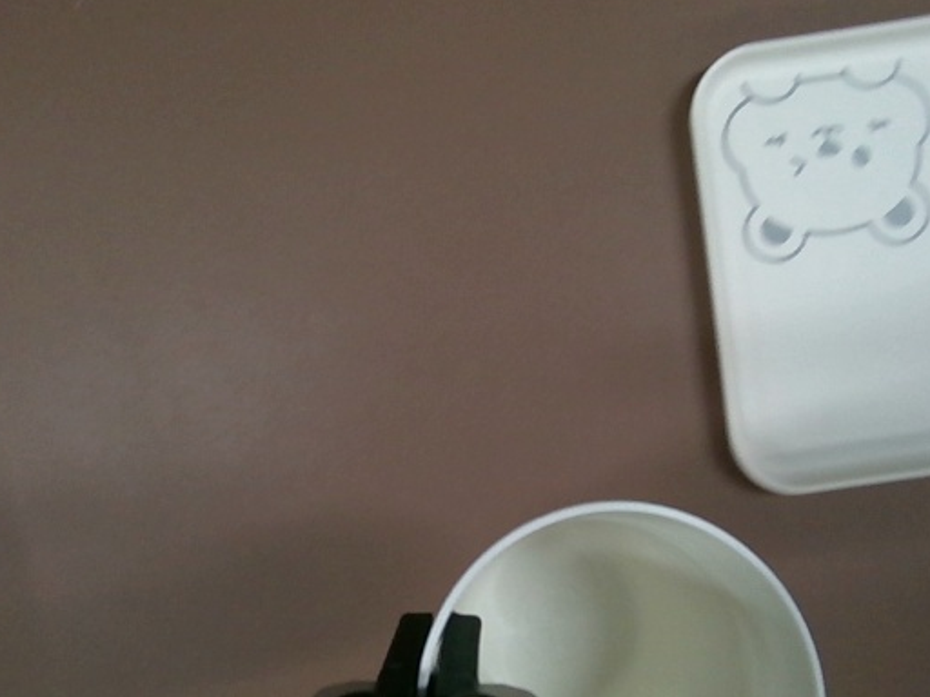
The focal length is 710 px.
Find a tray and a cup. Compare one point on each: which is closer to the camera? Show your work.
Tray: at (876, 160), depth ≈ 35.0 cm
Cup: at (625, 607), depth ≈ 21.0 cm
Comparison: 21.0 < 35.0
Closer: cup
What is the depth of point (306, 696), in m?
0.378
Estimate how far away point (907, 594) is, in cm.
36.5
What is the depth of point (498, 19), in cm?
35.1
